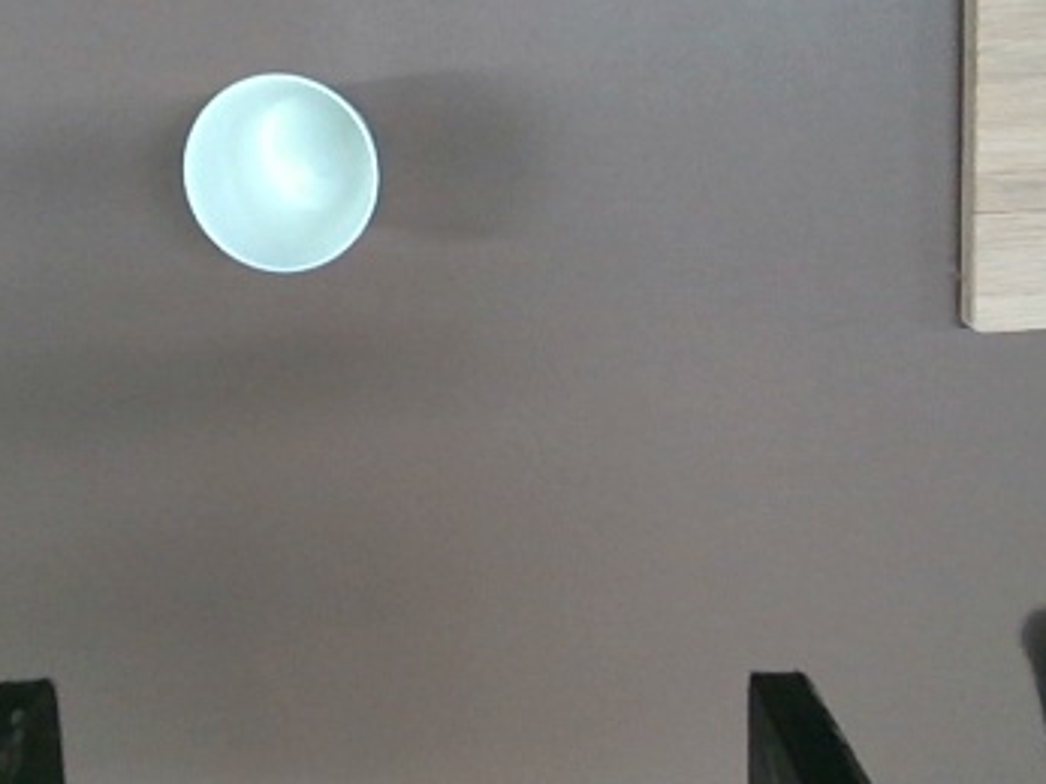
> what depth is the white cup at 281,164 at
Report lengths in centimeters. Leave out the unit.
51.1
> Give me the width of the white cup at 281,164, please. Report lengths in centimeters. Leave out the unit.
8.0
